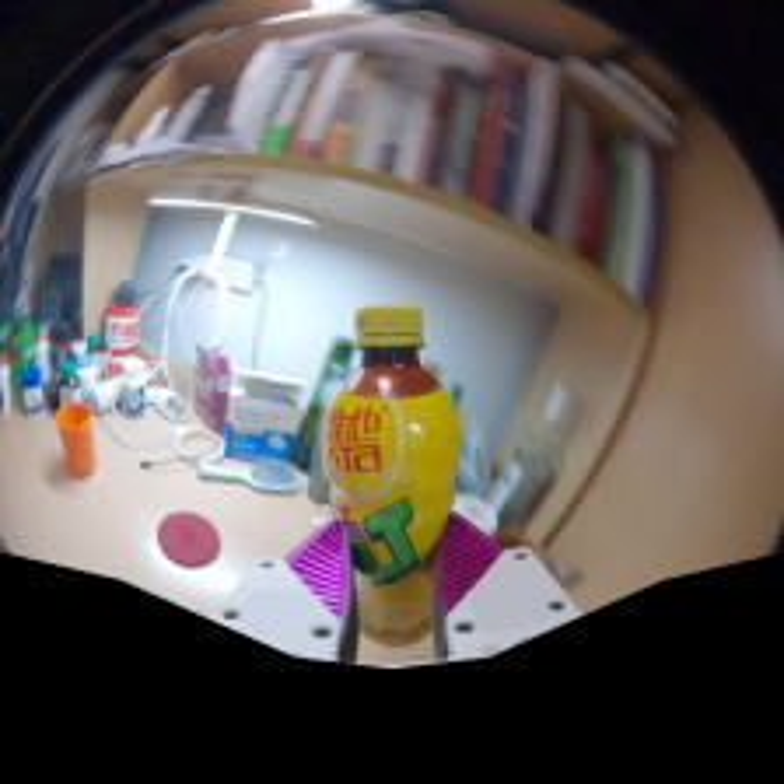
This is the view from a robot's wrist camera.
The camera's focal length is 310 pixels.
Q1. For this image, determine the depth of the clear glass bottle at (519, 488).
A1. 431 mm.

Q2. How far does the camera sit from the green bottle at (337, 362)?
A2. 490 mm.

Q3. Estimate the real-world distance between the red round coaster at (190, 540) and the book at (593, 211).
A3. 694 mm.

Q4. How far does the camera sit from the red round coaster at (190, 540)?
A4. 284 mm.

